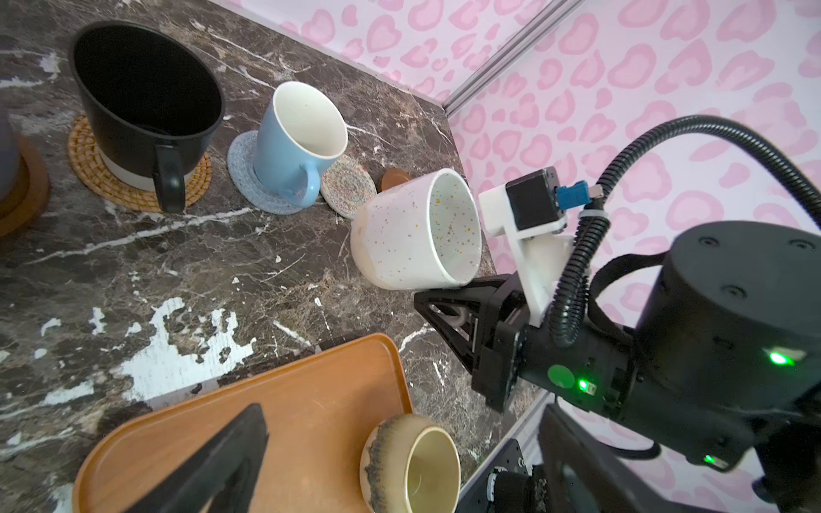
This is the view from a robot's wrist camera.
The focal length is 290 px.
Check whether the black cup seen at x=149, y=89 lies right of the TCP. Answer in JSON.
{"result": false}
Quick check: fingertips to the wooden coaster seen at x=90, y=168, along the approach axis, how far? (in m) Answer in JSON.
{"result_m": 0.200}
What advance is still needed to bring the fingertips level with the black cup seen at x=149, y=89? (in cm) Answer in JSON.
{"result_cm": 22.9}
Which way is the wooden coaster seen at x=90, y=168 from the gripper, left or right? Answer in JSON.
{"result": "left"}
